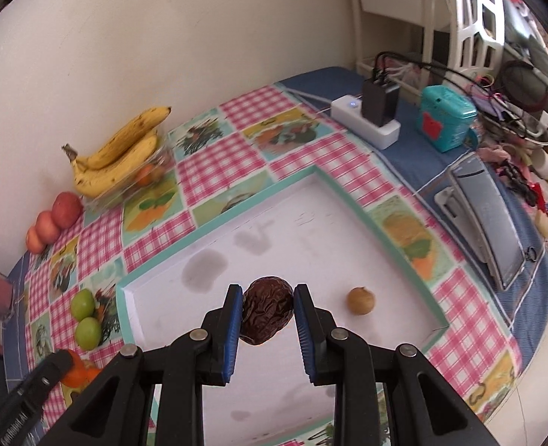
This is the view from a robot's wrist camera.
the spot at pixel <226, 288> distance from viewpoint	236 millimetres
range to the spot at pixel <92, 291>	265 millimetres
the spot at pixel <86, 135> ↔ the spot at pixel <310, 210> distance	471 millimetres
the spot at pixel <296, 129> observed depth	344 millimetres
the spot at pixel <86, 135>-the spot at pixel <463, 235> closer to camera	the spot at pixel <463, 235>
